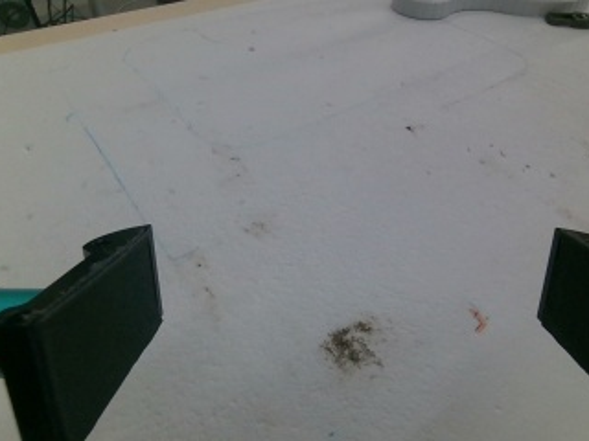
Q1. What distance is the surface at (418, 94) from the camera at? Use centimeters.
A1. 30.6 centimeters

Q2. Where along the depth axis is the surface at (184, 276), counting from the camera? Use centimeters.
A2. 18.0 centimeters

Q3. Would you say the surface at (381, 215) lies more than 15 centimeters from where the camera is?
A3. yep

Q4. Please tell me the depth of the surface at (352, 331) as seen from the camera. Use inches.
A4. 6.4 inches

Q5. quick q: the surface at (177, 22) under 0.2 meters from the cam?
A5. nope

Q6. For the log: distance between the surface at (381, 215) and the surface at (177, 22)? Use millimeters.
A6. 301 millimeters

